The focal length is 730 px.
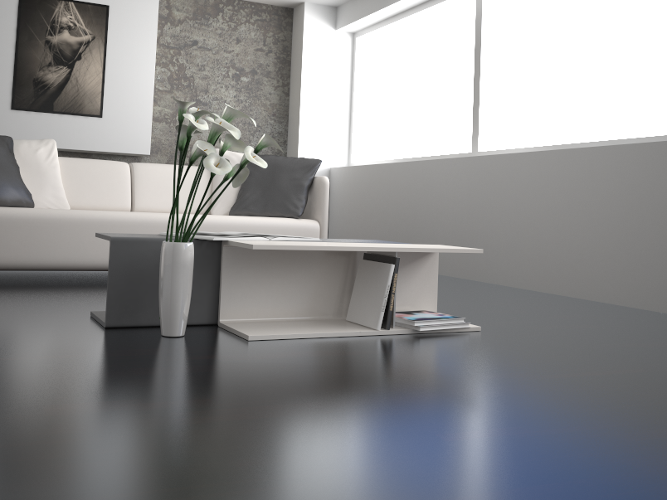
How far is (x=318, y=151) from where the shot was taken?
7.18 m

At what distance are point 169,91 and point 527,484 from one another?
240 inches

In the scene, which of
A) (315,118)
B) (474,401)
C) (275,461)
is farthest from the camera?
(315,118)

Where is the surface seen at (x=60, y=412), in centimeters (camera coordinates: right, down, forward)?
(-56, 33, 153)

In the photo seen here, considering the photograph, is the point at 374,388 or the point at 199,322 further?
the point at 199,322

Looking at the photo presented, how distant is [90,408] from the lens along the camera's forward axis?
1571mm

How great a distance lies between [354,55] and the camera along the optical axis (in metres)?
7.25

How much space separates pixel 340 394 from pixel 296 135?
553cm

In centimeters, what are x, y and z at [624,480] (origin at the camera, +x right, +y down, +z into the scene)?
(49, 39, 132)

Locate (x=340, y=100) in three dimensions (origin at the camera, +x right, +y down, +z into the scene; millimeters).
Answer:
(73, -1501, 7252)

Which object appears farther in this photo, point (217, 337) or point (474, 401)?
point (217, 337)

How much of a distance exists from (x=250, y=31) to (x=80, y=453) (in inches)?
248

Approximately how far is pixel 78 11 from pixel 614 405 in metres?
5.67

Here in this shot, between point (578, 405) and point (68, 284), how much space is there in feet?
9.03

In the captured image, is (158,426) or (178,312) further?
(178,312)

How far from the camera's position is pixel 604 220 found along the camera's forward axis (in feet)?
13.6

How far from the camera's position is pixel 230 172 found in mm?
2506

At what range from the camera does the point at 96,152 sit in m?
6.46

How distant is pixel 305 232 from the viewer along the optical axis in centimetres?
456

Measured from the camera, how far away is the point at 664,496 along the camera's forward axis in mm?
1262

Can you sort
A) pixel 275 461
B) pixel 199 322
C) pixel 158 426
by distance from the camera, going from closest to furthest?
pixel 275 461, pixel 158 426, pixel 199 322

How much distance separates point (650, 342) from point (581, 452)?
1541mm

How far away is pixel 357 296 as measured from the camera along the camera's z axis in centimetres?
284
